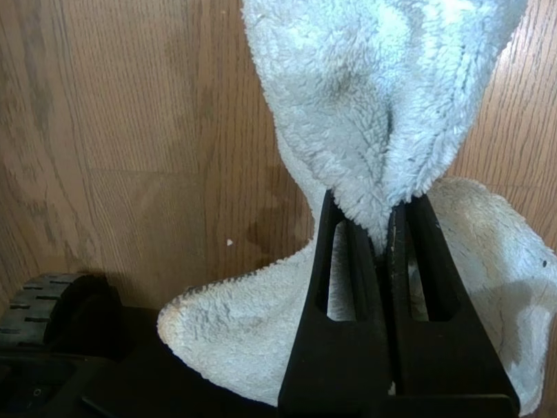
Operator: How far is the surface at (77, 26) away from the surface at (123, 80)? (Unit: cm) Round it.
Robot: Roughly 7 cm in a straight line.
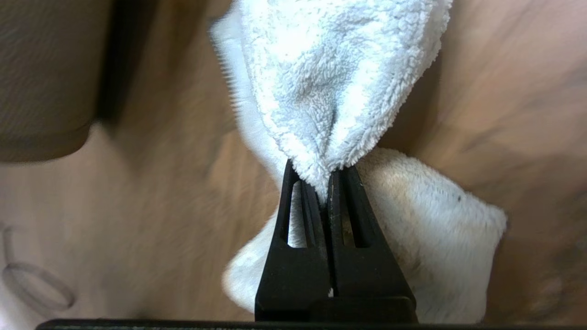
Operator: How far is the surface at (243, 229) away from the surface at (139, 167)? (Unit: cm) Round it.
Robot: Roughly 11 cm in a straight line.
